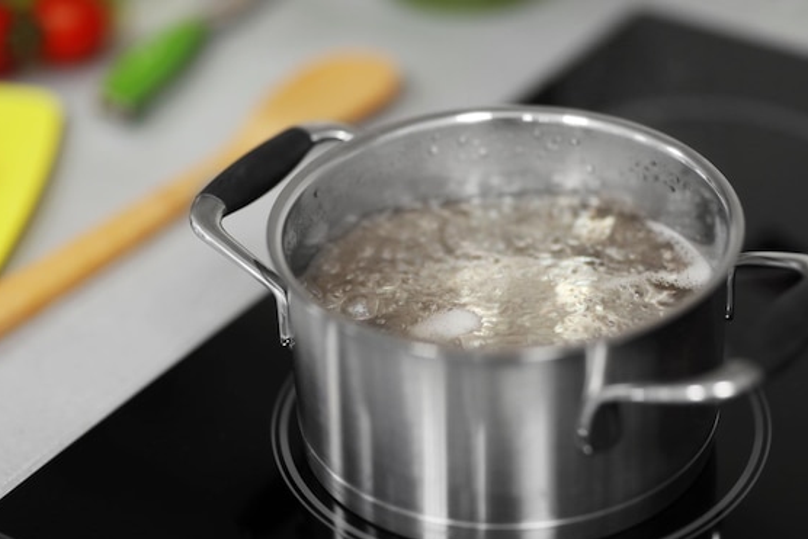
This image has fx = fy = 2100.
**Question:** which of the pot rim and the stainless steel pot does the camera see from farther away
**Answer:** the pot rim

**Question:** What distance is the black handle grip at (259, 169) from the camera at? Use m.
**Answer:** ~0.946 m

**Question:** 0.4 m: is the pot handle at (741, 359) farther than that from the camera? Reply YES or NO.
**Answer:** YES

**Question:** The spot at (61, 445) — depth? Use m.
**Answer:** ~0.972 m

